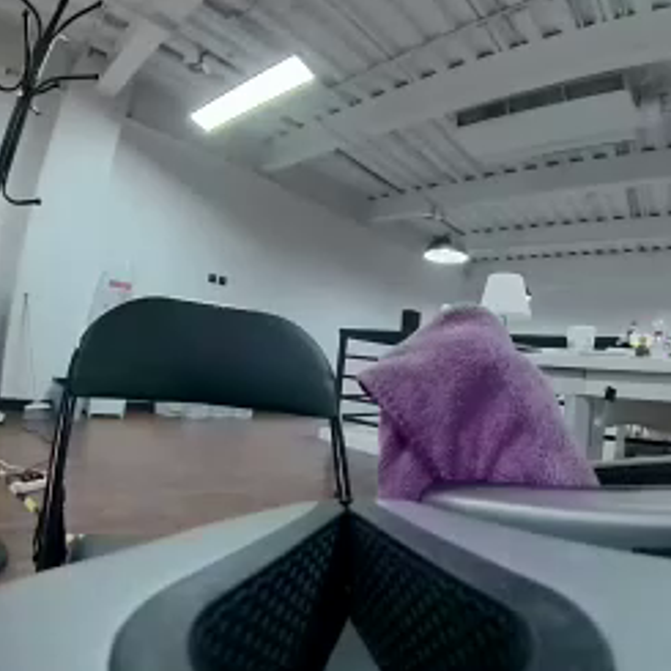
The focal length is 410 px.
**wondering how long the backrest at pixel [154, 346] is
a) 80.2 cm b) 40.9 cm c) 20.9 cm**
b

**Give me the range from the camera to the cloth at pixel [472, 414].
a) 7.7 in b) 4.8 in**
b

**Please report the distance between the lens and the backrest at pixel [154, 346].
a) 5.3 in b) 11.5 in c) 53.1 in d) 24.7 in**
d

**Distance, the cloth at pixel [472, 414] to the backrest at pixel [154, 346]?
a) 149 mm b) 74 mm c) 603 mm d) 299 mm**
c

